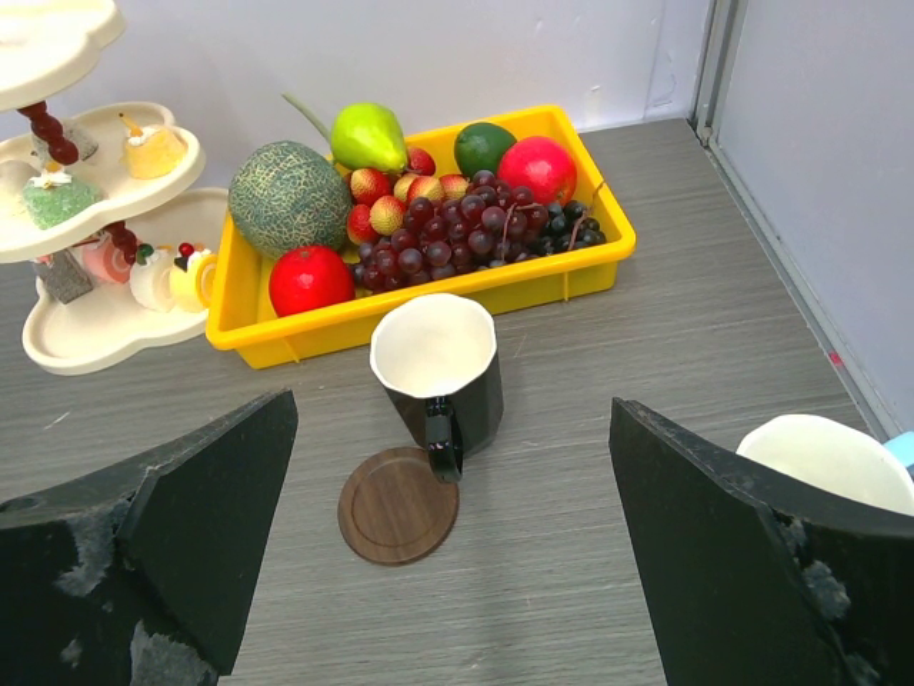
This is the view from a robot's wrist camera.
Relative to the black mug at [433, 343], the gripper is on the right.
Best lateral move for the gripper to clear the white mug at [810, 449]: left.
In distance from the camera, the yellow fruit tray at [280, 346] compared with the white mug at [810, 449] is farther.
